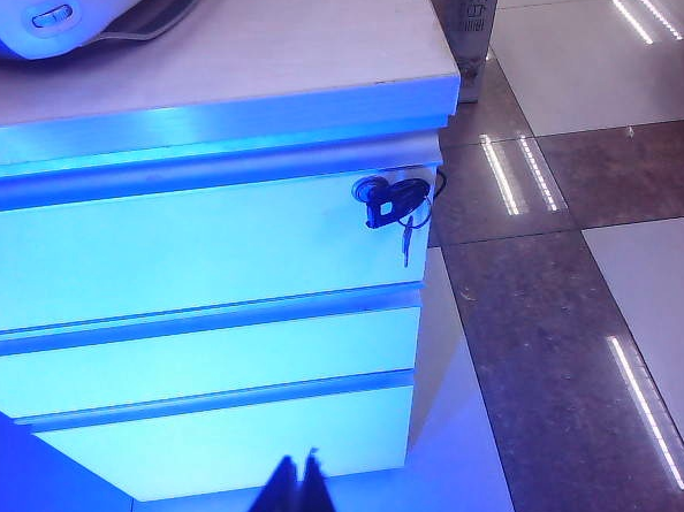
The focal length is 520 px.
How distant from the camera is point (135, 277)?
14.84 inches

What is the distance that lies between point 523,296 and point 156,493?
765 millimetres

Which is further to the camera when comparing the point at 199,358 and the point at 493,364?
the point at 493,364

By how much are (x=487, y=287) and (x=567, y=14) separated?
1.110 metres

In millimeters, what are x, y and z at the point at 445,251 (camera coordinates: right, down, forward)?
(227, -10, 1150)

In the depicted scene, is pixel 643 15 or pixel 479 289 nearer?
pixel 479 289

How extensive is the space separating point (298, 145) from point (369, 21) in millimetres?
80

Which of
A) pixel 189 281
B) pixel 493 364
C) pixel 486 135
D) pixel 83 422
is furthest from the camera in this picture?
pixel 486 135

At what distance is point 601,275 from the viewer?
1089mm

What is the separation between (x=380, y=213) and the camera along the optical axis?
0.322 metres

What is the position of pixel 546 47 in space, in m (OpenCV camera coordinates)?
(0.614, -0.626, 1.581)

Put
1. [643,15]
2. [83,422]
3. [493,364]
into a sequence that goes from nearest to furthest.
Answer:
[83,422], [493,364], [643,15]

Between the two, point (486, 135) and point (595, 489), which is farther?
point (486, 135)

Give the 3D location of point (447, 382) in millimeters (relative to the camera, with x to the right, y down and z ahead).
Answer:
(195, 235, 967)

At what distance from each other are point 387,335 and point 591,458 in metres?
0.603

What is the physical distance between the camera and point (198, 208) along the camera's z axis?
0.325m

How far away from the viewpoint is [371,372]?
54.9cm

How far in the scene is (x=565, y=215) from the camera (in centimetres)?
118.8

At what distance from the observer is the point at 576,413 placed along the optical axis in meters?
0.920

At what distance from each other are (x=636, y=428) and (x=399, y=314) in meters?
0.684

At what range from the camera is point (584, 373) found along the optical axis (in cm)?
96.3

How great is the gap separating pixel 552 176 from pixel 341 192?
1.078 meters

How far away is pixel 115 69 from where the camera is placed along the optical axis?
281mm
